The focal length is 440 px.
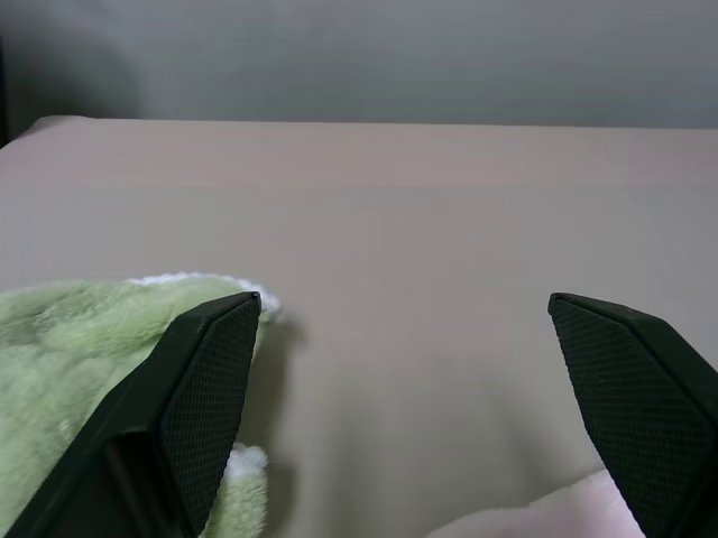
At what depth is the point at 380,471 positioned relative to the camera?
20.5 centimetres

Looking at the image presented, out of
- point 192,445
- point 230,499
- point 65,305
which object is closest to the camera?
point 192,445

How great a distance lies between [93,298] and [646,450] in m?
0.229

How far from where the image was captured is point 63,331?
194mm

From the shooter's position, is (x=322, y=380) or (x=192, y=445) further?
(x=322, y=380)

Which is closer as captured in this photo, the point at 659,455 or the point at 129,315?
the point at 659,455

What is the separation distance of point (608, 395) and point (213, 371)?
0.072 m

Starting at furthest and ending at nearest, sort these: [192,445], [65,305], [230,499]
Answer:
[65,305] → [230,499] → [192,445]

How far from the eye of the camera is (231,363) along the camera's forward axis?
0.279ft

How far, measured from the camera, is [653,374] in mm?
69

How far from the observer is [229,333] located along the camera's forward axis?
0.084 meters

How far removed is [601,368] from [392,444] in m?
0.151

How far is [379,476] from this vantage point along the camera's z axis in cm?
20.3

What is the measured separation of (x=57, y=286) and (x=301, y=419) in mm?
138

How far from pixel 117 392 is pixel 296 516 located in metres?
0.149

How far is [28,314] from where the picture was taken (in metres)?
0.196

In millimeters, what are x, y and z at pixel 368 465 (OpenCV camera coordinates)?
(4, 92, 207)

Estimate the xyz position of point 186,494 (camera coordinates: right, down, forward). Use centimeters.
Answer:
(-2.6, 3.4, 6.5)

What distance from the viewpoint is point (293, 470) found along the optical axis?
0.668 ft

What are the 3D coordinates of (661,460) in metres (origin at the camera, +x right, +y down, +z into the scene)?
(0.046, 0.029, 0.067)

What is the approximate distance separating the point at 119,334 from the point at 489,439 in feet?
0.599

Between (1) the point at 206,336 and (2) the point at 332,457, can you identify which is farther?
(2) the point at 332,457

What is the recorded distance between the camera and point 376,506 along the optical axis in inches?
7.54
